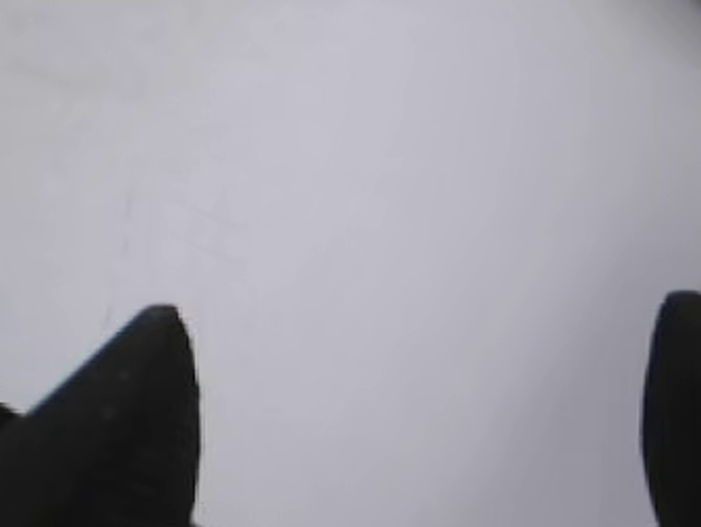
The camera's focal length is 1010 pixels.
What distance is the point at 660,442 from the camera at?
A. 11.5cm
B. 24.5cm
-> A
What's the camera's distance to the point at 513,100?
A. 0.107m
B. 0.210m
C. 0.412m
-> C
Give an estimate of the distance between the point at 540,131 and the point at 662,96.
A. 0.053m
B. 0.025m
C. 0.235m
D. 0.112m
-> A
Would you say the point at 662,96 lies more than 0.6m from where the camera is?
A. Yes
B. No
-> B
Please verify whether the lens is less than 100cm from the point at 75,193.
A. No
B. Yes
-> B
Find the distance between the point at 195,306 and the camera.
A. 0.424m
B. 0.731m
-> A
